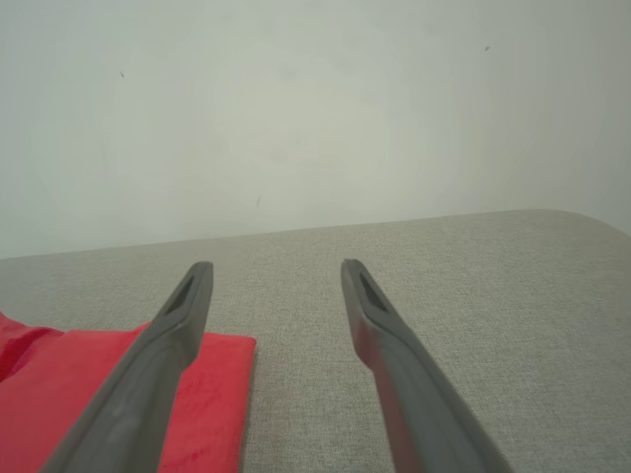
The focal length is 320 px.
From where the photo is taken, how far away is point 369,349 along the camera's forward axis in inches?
3.26

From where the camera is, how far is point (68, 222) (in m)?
0.619

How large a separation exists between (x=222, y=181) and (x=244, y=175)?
0.140ft

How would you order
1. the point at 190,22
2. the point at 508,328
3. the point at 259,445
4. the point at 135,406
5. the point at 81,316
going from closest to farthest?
the point at 135,406
the point at 259,445
the point at 508,328
the point at 81,316
the point at 190,22

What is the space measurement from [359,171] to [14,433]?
53.9cm

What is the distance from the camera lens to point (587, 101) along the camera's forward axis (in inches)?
20.85

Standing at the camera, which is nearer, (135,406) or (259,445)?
(135,406)

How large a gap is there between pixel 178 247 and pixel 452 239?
352 mm

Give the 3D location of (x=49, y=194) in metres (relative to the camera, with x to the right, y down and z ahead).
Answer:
(-0.530, -0.087, 0.599)

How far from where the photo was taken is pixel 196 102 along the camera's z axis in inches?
21.20

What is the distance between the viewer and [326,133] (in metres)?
0.556

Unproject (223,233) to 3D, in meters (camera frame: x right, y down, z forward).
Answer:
(-0.180, -0.007, 0.625)

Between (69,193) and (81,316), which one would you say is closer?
(81,316)

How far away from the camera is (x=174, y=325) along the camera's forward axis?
0.254ft

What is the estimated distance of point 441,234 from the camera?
1.301 feet

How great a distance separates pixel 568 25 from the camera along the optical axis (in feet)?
1.621

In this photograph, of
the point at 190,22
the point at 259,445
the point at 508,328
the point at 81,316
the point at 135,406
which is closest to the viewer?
the point at 135,406

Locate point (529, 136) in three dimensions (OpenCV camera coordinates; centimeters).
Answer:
(34.5, -16.0, 55.2)

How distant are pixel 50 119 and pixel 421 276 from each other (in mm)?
674

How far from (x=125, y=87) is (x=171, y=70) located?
88 mm

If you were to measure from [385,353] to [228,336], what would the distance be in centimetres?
17.4

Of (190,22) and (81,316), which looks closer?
(81,316)

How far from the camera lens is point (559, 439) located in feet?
0.555
